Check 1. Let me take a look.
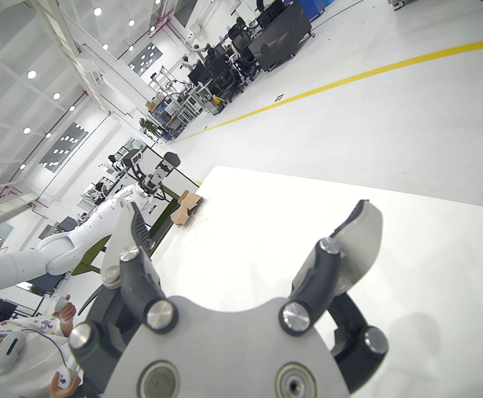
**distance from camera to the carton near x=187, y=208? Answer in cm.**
71.5

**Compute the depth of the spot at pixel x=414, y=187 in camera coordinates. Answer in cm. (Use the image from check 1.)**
78.9

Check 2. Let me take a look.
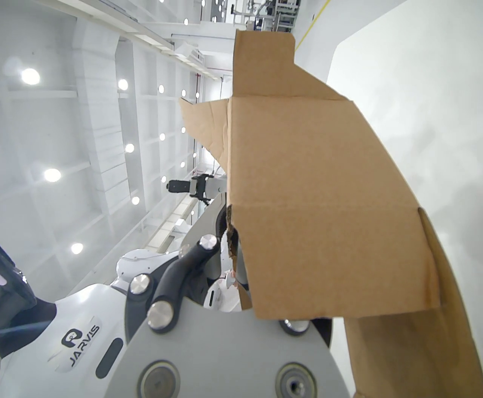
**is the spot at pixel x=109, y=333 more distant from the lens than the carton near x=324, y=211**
Yes

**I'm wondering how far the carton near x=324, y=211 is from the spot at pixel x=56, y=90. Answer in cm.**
480.8

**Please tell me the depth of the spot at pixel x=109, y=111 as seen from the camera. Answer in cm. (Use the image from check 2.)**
401.9

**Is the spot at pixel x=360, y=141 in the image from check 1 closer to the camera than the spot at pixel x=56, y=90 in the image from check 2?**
Yes

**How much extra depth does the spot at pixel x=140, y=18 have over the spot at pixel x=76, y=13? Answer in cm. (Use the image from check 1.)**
174.3

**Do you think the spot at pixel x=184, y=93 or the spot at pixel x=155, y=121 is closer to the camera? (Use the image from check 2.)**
spot at pixel x=155, y=121

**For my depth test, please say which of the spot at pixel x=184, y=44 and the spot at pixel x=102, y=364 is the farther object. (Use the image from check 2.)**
spot at pixel x=184, y=44

